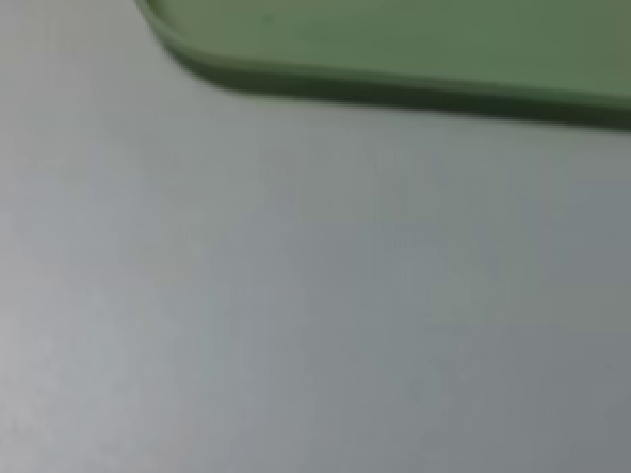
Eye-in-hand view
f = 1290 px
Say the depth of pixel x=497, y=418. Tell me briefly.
Close to 34.2 cm.
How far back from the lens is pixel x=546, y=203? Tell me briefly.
36.4 cm.
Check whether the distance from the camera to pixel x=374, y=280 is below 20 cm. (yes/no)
no
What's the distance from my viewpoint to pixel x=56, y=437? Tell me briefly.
34.5 cm or so.
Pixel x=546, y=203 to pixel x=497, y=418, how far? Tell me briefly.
Roughly 6.5 cm in a straight line.
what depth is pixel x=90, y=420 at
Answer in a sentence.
It's about 34.6 cm away.
